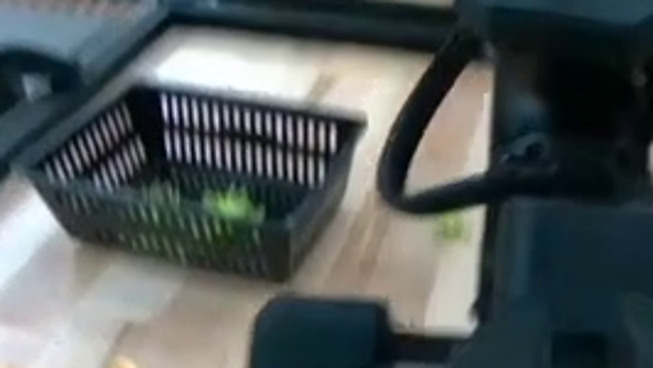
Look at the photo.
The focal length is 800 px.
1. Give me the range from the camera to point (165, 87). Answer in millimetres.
519 mm
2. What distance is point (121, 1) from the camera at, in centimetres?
284.2 cm
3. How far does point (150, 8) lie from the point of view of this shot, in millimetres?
697 mm
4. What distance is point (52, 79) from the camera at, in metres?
0.594 m
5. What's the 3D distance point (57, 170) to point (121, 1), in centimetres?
249.8 cm
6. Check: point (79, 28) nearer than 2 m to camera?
no
